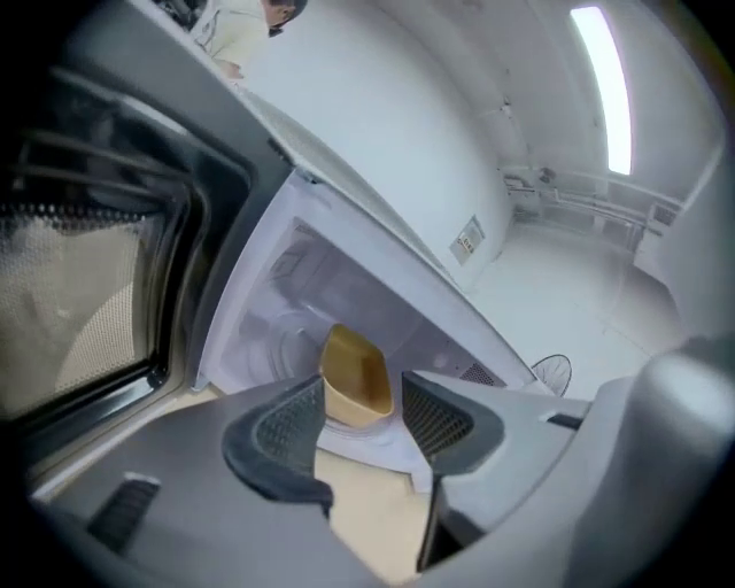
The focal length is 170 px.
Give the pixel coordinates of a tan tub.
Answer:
(357, 371)

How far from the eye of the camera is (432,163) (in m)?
1.461

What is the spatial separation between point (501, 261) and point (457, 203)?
127.2cm

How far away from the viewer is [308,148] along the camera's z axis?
117.7cm

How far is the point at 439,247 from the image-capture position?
1990mm

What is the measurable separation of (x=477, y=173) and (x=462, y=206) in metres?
0.475

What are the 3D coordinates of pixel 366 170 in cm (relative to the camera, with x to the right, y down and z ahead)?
(0.5, -105.4, 133.3)

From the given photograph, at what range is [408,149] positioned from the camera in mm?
1333

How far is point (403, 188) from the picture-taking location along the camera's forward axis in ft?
4.967

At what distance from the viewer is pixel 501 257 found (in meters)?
2.300

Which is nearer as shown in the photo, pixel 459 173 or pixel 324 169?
pixel 324 169

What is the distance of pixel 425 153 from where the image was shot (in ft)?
4.562

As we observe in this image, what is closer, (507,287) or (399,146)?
(399,146)

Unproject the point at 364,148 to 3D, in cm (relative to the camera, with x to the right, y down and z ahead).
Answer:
(-1.4, -121.7, 123.2)

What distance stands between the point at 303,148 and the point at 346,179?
1.510ft

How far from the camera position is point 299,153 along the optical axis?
1.176 m

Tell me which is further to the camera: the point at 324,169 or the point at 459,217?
the point at 459,217

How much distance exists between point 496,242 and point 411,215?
1735 mm
